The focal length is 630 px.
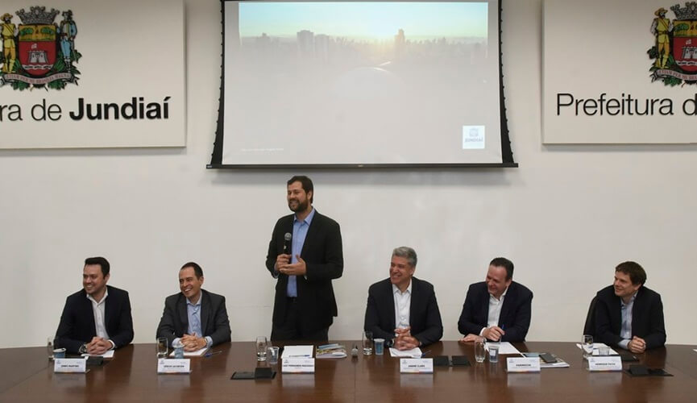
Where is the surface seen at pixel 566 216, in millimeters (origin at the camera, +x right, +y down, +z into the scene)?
(1780, 122, 5172)

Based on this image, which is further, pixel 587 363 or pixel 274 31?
pixel 274 31

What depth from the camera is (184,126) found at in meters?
5.11

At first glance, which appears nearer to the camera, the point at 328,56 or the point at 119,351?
the point at 119,351

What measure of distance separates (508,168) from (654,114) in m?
1.23

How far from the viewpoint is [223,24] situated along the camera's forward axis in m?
5.07

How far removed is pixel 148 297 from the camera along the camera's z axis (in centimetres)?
521

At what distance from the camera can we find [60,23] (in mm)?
5094

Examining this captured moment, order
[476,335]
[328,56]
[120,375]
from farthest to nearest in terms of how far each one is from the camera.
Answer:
[328,56] → [476,335] → [120,375]

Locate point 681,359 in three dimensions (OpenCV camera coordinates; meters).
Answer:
(1.78, 0.84, 3.39)

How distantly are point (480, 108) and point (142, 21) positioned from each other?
2.81 metres

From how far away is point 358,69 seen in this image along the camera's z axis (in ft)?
16.6

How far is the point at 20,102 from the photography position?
5098 mm

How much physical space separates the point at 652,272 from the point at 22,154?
5265mm

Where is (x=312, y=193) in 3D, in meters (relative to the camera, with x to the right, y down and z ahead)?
(-0.25, -0.05, 4.35)

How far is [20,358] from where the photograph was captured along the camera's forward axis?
3.46m

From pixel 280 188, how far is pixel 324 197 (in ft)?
1.21

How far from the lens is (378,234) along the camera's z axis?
518 cm

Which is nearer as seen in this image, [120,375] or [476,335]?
[120,375]

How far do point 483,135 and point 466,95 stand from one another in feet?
1.13

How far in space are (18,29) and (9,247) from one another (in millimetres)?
1777

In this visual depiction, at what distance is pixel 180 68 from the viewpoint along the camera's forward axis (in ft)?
16.7

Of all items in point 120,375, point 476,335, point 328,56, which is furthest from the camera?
point 328,56
